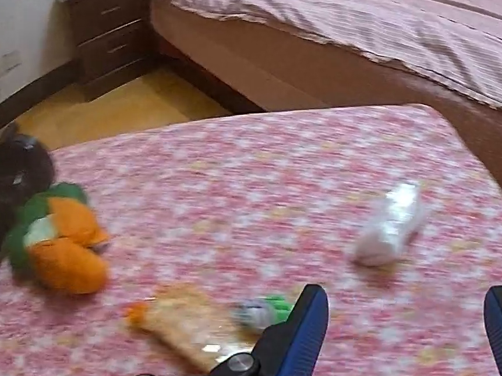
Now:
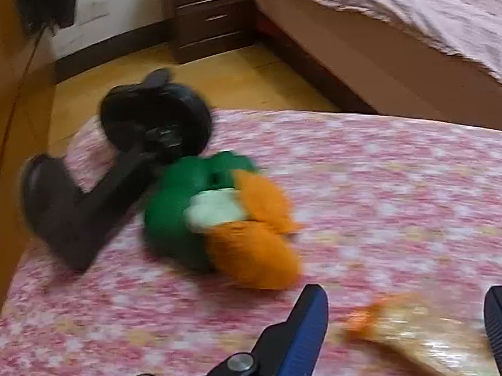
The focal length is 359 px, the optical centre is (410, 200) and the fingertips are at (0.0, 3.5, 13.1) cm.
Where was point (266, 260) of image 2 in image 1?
[69, 267]
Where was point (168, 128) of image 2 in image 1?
[19, 174]
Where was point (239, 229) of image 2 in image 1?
[48, 245]
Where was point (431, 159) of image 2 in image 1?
[235, 152]
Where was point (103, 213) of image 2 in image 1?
out of view
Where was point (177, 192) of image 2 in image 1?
[23, 224]
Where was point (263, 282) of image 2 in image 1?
[72, 287]
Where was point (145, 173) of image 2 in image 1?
[8, 213]
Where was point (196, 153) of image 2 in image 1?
[42, 189]
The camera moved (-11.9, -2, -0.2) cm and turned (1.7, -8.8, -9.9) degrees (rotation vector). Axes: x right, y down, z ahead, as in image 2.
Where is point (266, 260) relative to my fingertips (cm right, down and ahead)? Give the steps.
Match in image 1: (69, 267)
Lens distortion: too large to triangulate
Depth by eye ≈ 17.7 cm
Right of the camera ≈ -7.6 cm
Down from the camera ≈ 3.2 cm
From the fingertips = (right, down, depth) - fingertips = (-7.6, 3.2, 17.7) - (0.0, 3.5, 13.1) = (-7.6, -0.3, 4.6) cm
Is that point where the fingertips would close? no
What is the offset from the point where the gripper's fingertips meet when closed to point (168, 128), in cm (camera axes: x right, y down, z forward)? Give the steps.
Match in image 1: (19, 174)
Lens distortion: too large to triangulate
Depth by eye ≈ 20.8 cm
Right of the camera ≈ -17.2 cm
Down from the camera ≈ -5.1 cm
From the fingertips = (right, down, depth) - fingertips = (-17.2, -5.1, 20.8) - (0.0, 3.5, 13.1) = (-17.2, -8.6, 7.7) cm
Is that point where the fingertips would close? no
